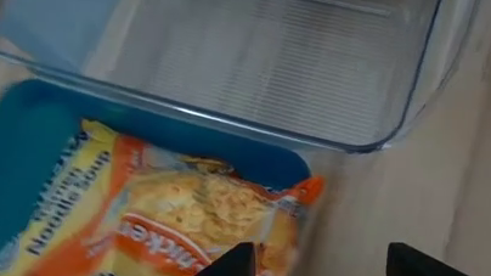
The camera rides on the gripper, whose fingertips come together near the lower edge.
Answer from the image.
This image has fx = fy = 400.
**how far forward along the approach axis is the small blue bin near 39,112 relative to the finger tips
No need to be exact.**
about 14cm

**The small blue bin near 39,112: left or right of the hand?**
left

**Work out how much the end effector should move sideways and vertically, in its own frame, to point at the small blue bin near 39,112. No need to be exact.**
left: 16cm and up: 2cm

